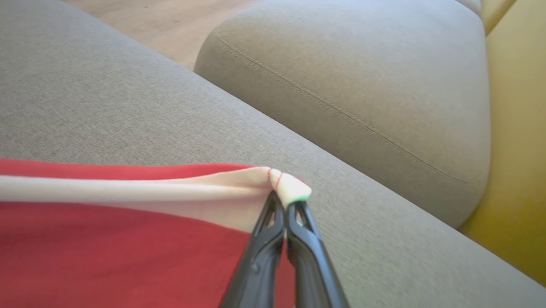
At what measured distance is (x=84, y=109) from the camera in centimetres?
23.6

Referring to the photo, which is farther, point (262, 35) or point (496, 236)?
point (262, 35)

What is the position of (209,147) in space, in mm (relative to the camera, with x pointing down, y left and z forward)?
(-6, 61, 239)

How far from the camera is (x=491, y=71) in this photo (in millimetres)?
563

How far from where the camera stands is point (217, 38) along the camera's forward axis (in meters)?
0.455

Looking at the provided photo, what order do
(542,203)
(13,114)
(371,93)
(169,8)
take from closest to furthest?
(13,114) < (542,203) < (371,93) < (169,8)

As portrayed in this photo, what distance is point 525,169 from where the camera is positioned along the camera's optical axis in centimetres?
30.6

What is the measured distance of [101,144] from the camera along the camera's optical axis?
0.214 meters

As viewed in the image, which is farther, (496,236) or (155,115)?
(496,236)

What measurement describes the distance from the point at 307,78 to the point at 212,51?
181 mm

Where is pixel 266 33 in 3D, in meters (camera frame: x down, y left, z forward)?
(-0.223, 0.012, 0.452)

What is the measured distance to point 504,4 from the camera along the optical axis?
29.32 inches

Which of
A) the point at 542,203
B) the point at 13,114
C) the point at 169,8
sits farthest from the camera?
the point at 169,8

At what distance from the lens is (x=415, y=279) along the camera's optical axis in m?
0.203

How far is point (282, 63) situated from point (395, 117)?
209mm

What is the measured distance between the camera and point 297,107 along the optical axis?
0.408 metres

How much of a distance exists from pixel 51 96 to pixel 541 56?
73.4 cm

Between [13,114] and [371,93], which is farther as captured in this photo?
[371,93]

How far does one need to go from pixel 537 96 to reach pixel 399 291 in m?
0.412

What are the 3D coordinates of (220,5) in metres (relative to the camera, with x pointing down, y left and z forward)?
(-0.809, 0.287, 1.326)

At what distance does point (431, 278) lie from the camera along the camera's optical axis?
208 millimetres

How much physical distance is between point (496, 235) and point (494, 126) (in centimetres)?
22.4

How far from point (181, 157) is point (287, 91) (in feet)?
0.797
